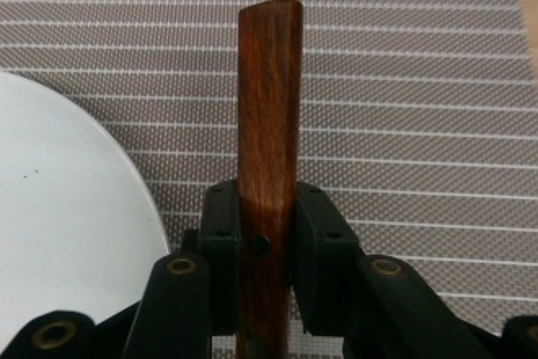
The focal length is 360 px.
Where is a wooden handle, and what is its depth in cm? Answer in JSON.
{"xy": [269, 20], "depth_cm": 8.0}
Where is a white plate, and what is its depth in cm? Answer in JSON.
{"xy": [23, 230], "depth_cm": 13.7}
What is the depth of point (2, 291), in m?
0.132
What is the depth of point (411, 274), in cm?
6.8
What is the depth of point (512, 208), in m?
0.136
